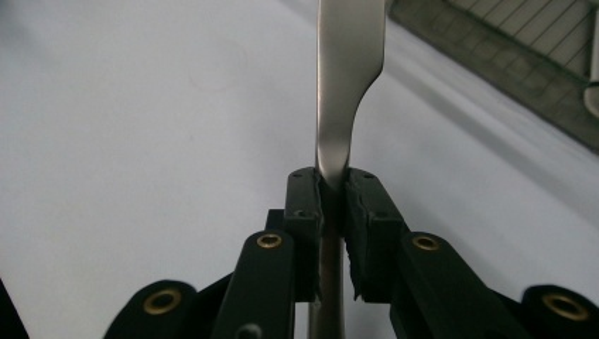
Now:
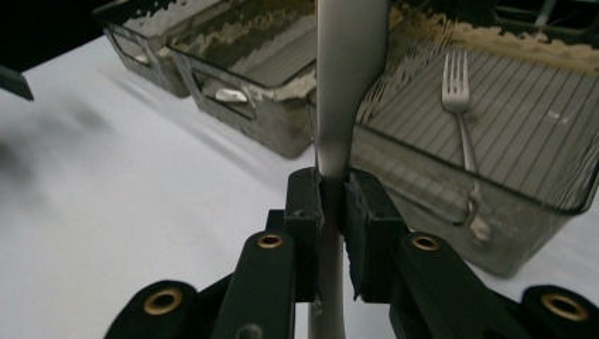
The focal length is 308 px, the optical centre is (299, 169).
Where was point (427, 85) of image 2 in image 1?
out of view
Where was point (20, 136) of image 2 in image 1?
out of view
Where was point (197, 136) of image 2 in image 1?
out of view
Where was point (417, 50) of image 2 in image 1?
out of view
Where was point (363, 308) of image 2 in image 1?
[434, 180]
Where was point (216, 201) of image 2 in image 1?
[249, 42]
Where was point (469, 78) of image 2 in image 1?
out of view
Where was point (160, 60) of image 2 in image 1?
out of view
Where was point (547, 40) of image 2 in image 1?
out of view
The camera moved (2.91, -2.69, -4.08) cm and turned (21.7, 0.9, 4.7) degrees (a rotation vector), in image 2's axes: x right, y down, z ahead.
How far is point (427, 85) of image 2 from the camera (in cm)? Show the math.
Same point in image 1: out of view, so can't triangulate
Depth ≈ 30.5 cm
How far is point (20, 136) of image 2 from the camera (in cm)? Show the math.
Same point in image 1: out of view, so can't triangulate
Depth ≈ 37.0 cm
